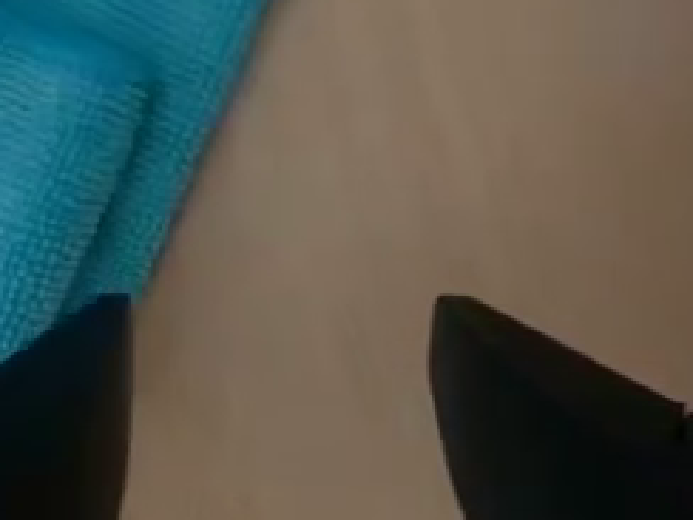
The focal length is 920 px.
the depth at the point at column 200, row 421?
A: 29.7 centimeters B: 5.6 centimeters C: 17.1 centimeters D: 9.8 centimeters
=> C
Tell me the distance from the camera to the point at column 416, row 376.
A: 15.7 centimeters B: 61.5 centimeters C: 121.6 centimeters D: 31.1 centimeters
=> A
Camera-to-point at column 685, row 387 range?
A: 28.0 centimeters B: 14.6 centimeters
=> B
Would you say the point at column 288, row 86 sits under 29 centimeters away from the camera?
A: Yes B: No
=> A
